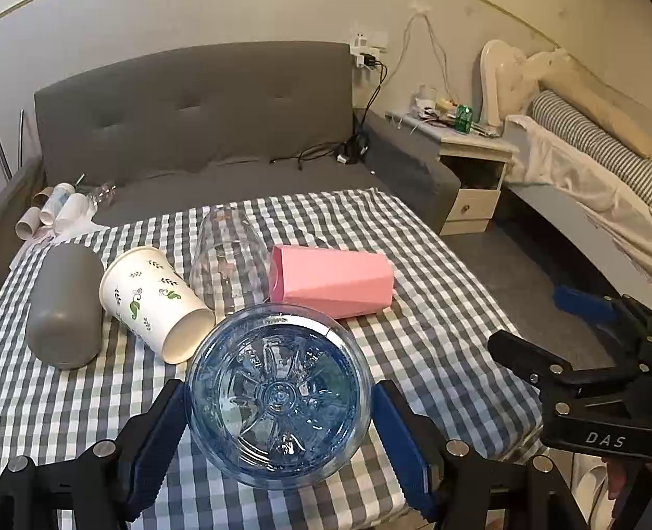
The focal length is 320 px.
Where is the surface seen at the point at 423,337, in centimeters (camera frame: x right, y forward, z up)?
(8.9, 27.3, -6.3)

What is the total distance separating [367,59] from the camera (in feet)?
3.455

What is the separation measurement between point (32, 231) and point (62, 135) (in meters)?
0.366

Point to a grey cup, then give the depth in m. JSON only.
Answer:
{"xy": [65, 305], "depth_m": 0.184}

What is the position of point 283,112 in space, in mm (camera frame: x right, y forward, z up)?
(-133, 1032, 537)

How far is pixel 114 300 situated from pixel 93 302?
28mm

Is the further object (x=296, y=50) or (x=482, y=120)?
(x=482, y=120)

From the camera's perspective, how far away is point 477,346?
0.888 ft

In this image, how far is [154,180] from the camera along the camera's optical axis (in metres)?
0.935

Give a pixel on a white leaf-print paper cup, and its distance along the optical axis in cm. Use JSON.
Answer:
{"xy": [151, 303], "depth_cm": 20.2}

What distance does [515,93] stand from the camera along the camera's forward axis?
1.265m

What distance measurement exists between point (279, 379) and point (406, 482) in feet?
0.176

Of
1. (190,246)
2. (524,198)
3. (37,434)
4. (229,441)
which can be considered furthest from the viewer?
(524,198)

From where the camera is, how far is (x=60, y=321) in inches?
6.89

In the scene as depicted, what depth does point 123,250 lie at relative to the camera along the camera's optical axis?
33.4cm

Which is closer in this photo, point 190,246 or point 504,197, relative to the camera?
point 190,246

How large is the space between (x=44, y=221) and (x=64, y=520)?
38.47 inches

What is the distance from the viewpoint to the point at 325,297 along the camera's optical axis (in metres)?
0.241

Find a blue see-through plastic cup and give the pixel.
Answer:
(279, 396)

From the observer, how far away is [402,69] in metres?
1.183

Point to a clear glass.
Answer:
(229, 258)

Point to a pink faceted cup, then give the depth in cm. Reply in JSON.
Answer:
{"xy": [334, 282], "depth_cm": 24.4}
